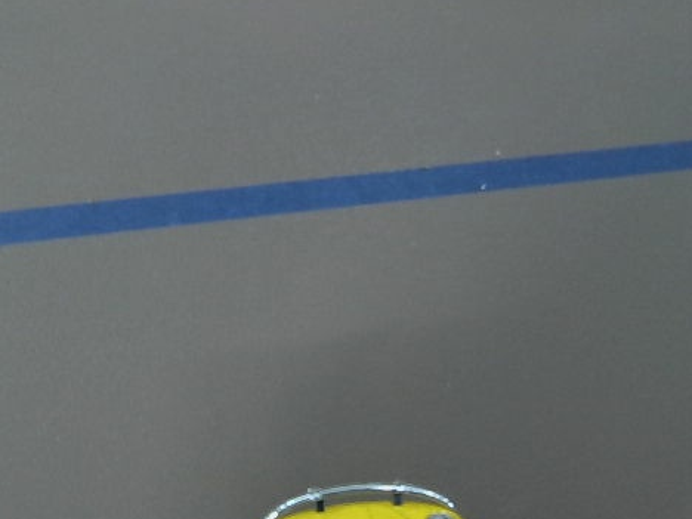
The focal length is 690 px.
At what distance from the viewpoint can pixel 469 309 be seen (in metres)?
0.20

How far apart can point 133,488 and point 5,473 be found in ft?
0.10

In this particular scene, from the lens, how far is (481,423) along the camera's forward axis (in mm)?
184

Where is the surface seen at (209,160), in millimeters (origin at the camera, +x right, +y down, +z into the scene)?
(-40, -29, 202)

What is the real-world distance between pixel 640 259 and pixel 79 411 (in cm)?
16.6

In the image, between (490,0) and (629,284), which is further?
(490,0)

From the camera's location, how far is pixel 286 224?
19.8 centimetres

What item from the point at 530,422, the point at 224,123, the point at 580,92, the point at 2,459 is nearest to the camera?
the point at 2,459

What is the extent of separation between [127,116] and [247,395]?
9.1 centimetres

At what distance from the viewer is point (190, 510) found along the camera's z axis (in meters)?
0.17

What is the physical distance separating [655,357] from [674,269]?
0.03 meters

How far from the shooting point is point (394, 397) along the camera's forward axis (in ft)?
0.60

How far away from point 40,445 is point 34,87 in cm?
10.6

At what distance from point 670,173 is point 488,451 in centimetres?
10.9

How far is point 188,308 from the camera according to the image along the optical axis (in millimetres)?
185

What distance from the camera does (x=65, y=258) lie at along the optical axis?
18.5 cm

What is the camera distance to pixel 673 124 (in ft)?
0.76

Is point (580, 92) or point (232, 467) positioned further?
point (580, 92)

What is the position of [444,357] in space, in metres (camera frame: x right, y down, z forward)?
(0.027, 0.027, 0.190)

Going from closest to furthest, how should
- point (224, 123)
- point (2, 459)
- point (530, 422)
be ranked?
point (2, 459)
point (530, 422)
point (224, 123)

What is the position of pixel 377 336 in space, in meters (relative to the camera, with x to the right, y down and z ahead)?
(0.009, 0.021, 0.189)

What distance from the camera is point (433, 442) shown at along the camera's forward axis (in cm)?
18.1
